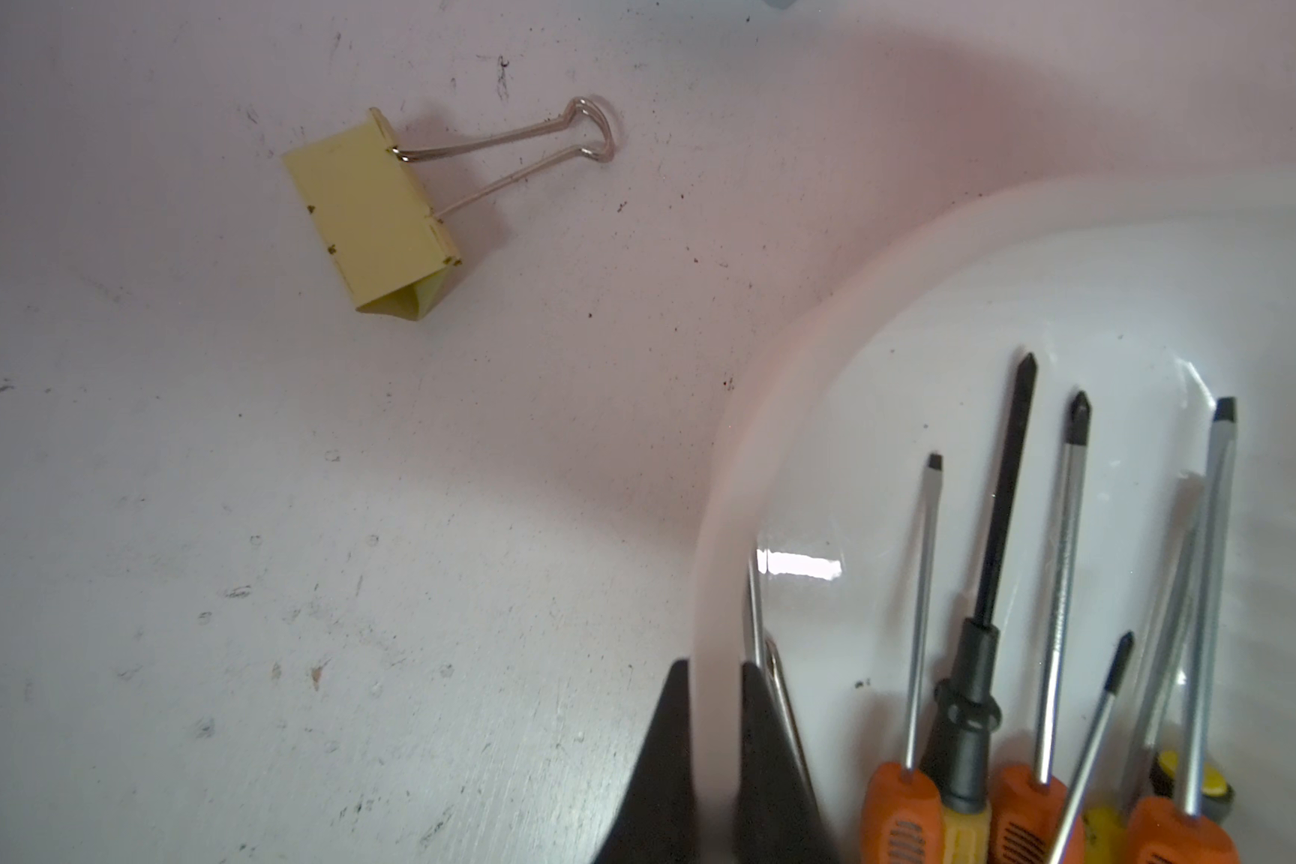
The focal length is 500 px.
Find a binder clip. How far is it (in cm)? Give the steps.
Pixel: (389, 243)
Opposite edges: (327, 249), (599, 108)
Size in the image = sqrt((599 - 327)^2 + (249 - 108)^2) = 306 px
True size ≈ 9.8 cm
Distance from the camera = focal length * true size / size in the image = 500 * 9.8 / 306 = 16.0 cm
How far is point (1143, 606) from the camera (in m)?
0.145
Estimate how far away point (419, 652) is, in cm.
16.1
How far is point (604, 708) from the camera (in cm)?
16.3
